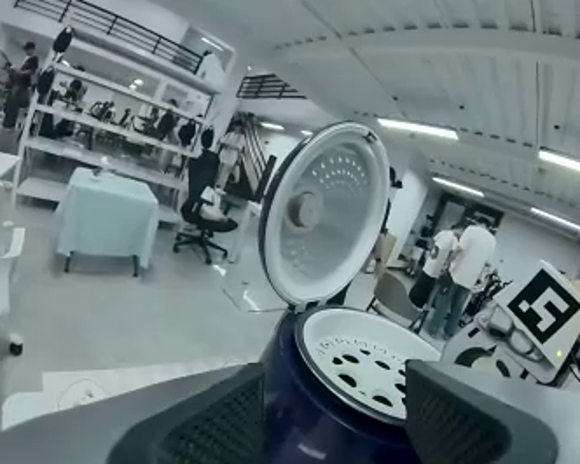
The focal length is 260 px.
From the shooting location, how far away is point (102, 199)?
1.663 metres

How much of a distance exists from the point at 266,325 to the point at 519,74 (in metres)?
3.219

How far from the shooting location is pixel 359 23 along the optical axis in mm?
2240

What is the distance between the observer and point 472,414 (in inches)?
1.86

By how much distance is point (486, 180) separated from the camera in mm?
4058

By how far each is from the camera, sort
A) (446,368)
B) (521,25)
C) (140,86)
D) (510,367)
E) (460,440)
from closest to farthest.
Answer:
1. (460,440)
2. (446,368)
3. (510,367)
4. (521,25)
5. (140,86)

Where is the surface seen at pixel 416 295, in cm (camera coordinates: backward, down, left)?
(-316.7, 85.0, -165.1)

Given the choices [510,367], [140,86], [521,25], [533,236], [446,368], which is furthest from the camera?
[533,236]

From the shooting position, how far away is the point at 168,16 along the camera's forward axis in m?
2.815

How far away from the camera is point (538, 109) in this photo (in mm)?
1886

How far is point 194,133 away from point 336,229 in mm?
3050

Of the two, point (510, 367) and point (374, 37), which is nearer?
point (510, 367)

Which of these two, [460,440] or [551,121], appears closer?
[460,440]

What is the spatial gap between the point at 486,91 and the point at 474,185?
8.011 feet

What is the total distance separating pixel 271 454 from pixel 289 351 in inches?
4.35

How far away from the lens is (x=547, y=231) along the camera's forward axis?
335.8 centimetres

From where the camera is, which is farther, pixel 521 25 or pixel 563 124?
pixel 563 124

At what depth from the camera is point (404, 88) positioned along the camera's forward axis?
10.021 ft

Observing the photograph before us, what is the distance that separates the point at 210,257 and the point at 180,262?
38.0 centimetres

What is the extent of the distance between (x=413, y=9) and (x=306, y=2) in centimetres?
111.2

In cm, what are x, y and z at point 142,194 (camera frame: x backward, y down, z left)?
(-193.1, -28.5, 113.2)

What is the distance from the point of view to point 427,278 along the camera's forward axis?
10.188 ft

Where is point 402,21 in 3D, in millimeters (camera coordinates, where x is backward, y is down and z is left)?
(-1914, -1960, -969)
